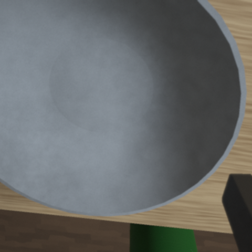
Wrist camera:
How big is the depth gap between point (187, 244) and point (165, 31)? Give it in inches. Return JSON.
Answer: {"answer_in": 6.9}
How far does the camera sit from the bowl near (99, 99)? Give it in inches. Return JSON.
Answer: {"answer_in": 8.0}
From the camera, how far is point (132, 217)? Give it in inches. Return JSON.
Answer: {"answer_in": 11.1}
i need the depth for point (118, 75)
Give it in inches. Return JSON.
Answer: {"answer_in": 7.6}
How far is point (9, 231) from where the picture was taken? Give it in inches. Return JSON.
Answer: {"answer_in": 51.3}
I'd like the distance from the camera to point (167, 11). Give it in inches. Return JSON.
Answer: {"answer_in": 5.9}
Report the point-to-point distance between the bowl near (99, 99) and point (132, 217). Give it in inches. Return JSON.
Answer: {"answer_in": 5.6}
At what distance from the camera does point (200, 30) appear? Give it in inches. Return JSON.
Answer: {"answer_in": 5.8}
